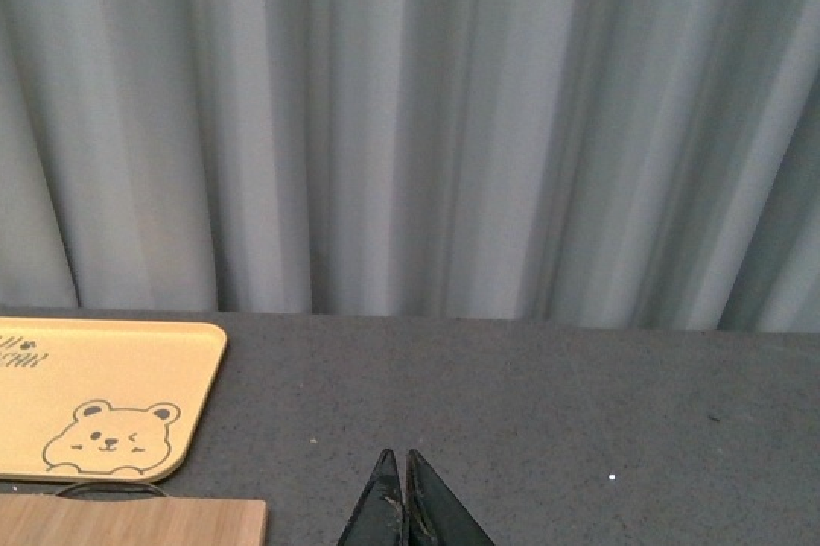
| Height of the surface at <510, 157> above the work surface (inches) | 7.1 |
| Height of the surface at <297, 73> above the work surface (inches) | 10.1 |
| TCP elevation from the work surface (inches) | 10.9 |
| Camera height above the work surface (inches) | 13.7 |
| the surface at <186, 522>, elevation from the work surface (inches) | 0.6 |
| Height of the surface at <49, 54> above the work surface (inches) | 10.8 |
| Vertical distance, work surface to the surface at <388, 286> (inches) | 1.4 |
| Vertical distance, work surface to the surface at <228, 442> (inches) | 0.0 |
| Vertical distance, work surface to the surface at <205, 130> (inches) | 7.8 |
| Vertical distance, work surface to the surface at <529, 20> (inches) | 12.0 |
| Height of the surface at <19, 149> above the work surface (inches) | 7.5 |
